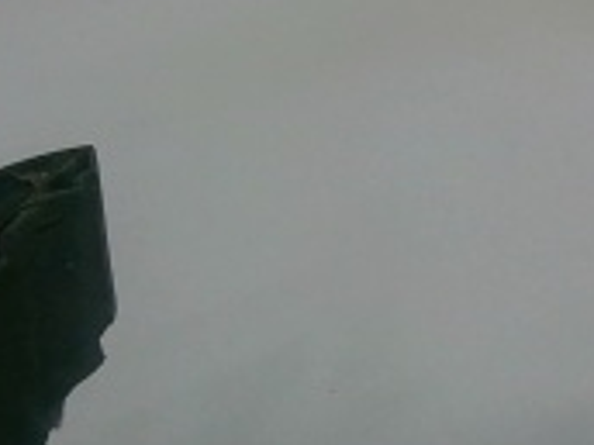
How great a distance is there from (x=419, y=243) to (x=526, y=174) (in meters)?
0.046

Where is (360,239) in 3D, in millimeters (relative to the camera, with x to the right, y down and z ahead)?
(19, 5, 223)

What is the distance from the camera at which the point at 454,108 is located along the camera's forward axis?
0.862ft

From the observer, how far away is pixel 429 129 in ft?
0.839

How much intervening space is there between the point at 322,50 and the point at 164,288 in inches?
4.97

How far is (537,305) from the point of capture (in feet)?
0.655

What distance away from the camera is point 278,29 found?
0.311 m

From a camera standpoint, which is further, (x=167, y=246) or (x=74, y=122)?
(x=74, y=122)

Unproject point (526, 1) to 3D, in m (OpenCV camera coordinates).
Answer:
(0.100, -0.096, 0.311)

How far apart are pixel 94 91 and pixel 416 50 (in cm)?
12.4

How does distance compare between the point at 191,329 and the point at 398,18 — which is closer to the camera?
the point at 191,329

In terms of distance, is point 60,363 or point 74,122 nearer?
point 60,363

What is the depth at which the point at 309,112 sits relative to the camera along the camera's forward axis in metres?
0.270

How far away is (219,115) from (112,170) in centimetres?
4.2

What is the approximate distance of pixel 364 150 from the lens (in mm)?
252

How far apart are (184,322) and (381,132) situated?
0.310 ft

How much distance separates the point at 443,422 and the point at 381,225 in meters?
0.067

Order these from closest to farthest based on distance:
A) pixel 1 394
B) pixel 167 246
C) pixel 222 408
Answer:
pixel 1 394 → pixel 222 408 → pixel 167 246

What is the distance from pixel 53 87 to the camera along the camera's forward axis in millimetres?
294

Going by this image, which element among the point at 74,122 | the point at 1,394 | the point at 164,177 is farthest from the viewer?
the point at 74,122

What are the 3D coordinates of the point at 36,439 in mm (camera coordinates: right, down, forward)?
(-24, 20, 77)

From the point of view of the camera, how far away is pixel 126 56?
12.04 inches

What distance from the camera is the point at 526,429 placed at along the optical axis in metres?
0.176
